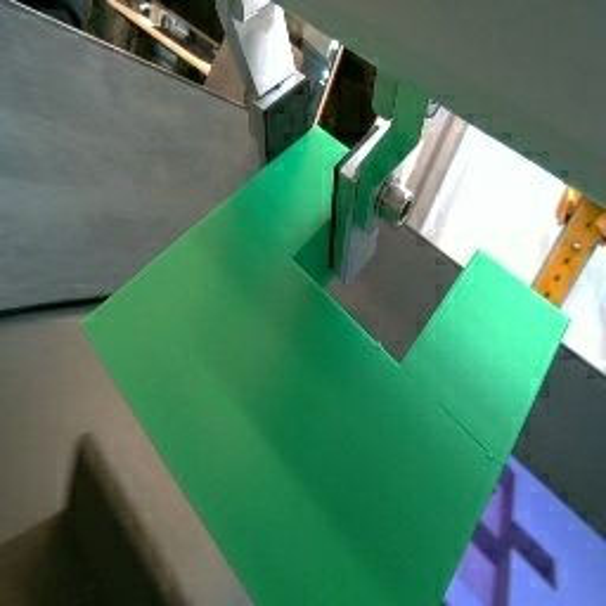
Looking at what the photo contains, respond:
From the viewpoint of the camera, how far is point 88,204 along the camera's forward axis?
1.149 feet

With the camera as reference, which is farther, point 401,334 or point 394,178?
point 401,334

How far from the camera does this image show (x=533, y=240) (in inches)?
21.16

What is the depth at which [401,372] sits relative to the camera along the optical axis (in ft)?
0.315

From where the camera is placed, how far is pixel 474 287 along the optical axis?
0.358 feet

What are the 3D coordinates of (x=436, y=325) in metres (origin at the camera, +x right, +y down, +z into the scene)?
(0.039, 0.005, 0.103)

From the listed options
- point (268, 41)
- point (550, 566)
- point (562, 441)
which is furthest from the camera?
point (562, 441)

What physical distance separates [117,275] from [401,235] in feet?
1.228

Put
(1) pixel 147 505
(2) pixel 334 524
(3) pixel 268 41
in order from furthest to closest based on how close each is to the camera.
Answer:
(1) pixel 147 505 > (3) pixel 268 41 > (2) pixel 334 524

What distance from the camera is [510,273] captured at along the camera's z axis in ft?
0.367

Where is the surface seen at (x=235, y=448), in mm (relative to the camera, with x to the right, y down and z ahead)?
(-14, 26, 87)

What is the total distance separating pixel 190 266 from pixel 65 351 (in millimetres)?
240

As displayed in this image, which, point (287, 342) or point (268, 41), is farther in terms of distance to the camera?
point (268, 41)

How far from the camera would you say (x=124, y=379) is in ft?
0.306

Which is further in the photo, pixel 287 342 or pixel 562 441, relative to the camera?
pixel 562 441

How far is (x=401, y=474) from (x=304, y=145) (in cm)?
9.3

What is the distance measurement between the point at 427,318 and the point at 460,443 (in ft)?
1.490

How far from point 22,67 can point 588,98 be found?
414mm

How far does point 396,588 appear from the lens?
7.6 centimetres

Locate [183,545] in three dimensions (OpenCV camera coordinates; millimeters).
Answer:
(-70, 114, 229)

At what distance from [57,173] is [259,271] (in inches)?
12.28

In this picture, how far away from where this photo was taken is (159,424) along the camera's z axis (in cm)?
8.9

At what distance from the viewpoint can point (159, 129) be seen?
43.7 centimetres
